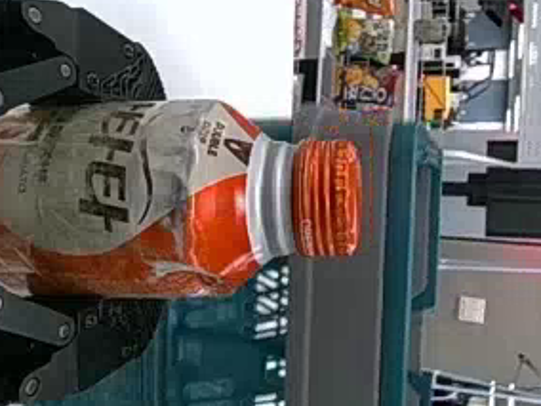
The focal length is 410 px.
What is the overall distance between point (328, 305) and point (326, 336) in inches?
0.73

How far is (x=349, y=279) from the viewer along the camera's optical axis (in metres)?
0.238

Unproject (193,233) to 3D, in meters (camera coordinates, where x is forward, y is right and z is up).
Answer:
(0.109, -0.019, -0.008)

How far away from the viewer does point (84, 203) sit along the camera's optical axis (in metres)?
0.119

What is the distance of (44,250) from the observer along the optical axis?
4.96 inches

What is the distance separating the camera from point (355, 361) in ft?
0.772

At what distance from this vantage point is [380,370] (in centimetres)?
22.7

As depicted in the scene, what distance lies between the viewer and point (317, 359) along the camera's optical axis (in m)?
0.250

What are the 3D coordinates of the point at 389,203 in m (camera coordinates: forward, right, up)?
(0.231, 0.068, 0.000)

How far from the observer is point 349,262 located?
23.8cm

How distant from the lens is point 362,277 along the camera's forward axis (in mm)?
234

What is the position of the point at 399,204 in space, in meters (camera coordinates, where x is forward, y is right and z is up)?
(0.228, 0.073, -0.001)

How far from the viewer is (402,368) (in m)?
0.222

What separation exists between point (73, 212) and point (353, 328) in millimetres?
170

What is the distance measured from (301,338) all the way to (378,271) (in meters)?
0.066
